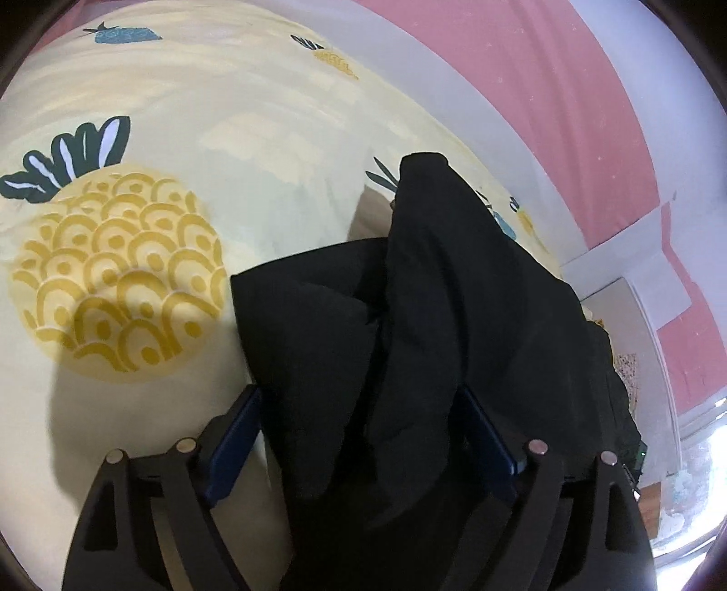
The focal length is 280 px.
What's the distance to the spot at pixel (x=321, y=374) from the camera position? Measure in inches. Roughly 4.0 in.
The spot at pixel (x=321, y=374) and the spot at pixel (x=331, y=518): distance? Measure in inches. Roughly 2.3 in.
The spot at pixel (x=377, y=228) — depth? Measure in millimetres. Roughly 222 mm.
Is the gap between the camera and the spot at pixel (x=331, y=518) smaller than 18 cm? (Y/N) Y.
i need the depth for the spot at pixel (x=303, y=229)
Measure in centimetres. Roughly 16.8 cm.
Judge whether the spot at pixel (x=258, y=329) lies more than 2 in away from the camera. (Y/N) Y.
